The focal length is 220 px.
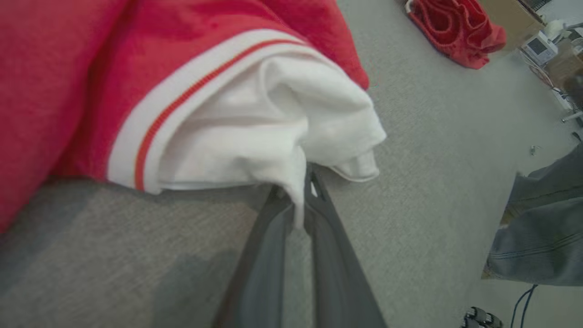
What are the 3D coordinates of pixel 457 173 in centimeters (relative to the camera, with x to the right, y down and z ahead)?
(15.4, 1.6, 20.2)

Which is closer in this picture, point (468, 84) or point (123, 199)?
point (123, 199)

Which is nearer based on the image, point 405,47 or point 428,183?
point 428,183

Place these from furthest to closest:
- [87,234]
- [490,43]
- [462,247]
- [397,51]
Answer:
[490,43] > [397,51] > [462,247] > [87,234]

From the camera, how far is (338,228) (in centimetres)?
7.1

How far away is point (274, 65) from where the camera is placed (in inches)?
3.18

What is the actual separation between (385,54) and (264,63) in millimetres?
199

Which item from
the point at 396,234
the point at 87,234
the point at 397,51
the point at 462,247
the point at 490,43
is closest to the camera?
the point at 87,234

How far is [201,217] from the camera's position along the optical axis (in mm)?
101

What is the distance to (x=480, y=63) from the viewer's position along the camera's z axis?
344 millimetres

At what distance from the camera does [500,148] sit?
0.873ft

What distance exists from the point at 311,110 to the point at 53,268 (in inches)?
4.53

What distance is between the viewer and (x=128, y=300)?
0.263ft

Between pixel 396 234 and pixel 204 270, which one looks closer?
pixel 204 270

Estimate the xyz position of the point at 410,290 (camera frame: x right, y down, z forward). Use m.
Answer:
(0.074, 0.084, 0.136)

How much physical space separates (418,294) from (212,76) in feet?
0.558

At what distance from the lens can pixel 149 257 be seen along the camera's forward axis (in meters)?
0.088

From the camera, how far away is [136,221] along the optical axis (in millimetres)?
91

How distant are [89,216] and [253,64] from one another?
3.45 inches

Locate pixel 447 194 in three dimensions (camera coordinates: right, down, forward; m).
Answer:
(0.132, 0.032, 0.185)

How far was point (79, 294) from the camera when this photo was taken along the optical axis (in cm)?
7.5

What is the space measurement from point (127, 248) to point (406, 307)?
0.499 feet

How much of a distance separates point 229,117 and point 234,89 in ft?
0.036
